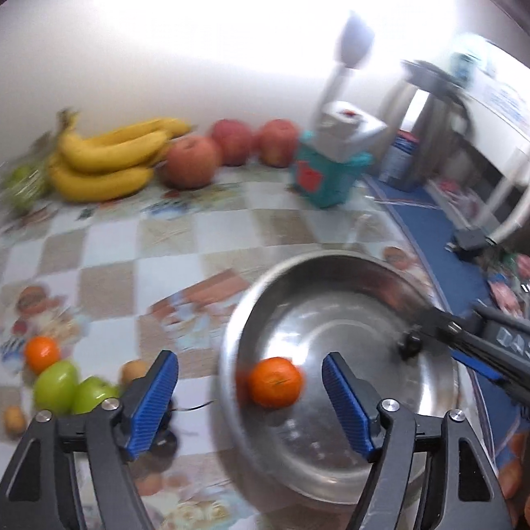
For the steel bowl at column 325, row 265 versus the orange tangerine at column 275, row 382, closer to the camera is the orange tangerine.
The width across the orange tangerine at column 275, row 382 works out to four centimetres.
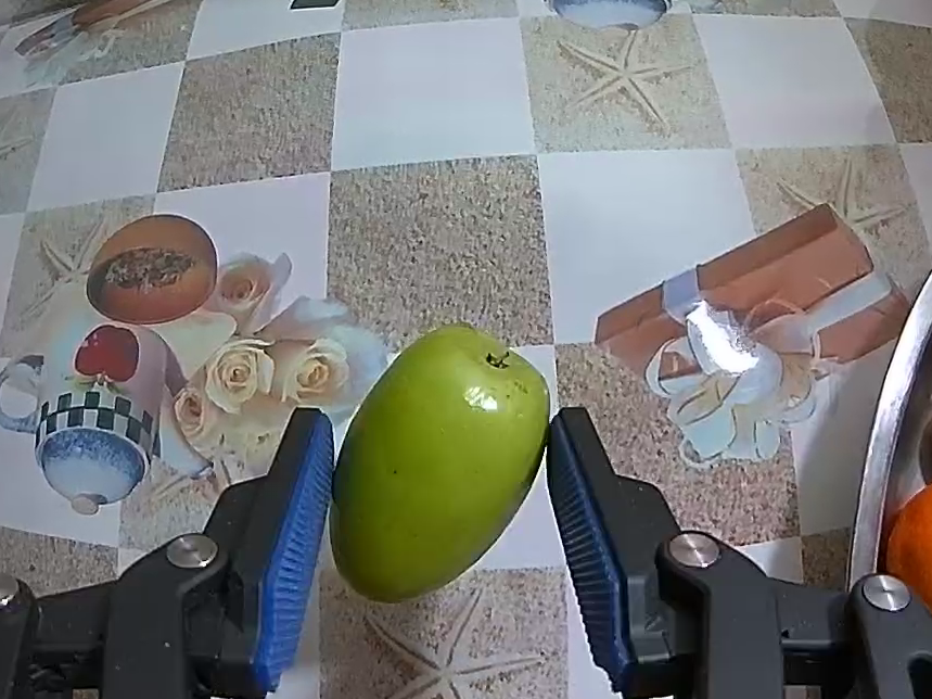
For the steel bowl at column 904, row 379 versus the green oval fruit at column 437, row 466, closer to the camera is the green oval fruit.
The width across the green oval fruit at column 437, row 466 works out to three centimetres.
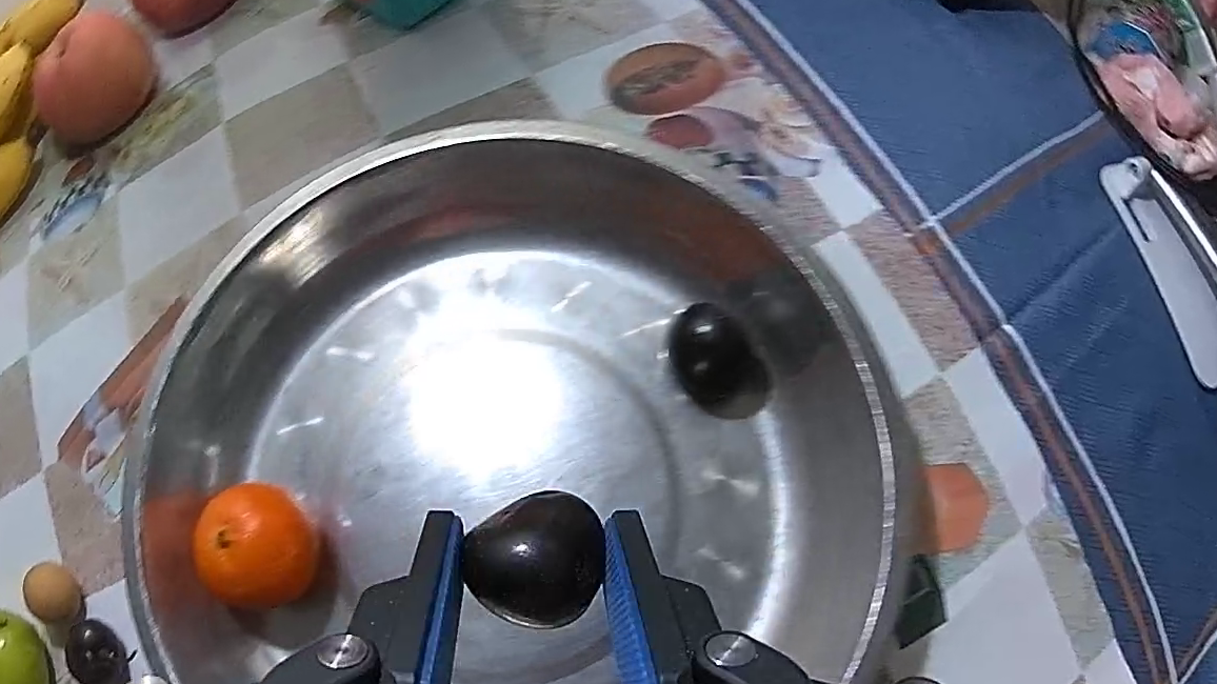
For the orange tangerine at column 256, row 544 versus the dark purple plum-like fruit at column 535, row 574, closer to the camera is the dark purple plum-like fruit.
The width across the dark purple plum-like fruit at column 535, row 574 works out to three centimetres.
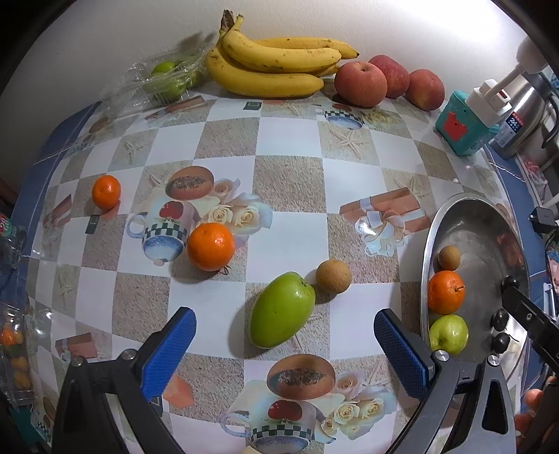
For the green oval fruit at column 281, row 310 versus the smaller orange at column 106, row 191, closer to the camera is the green oval fruit.
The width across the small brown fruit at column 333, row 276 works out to three centimetres.
